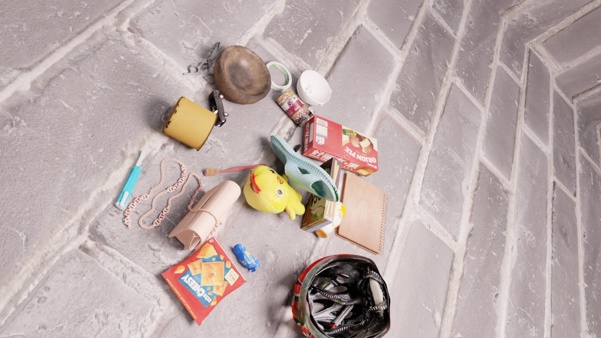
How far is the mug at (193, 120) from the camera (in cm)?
101.9
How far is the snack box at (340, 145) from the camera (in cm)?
128.3
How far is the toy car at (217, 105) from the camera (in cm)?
110.4
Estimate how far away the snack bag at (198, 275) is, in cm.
92.1
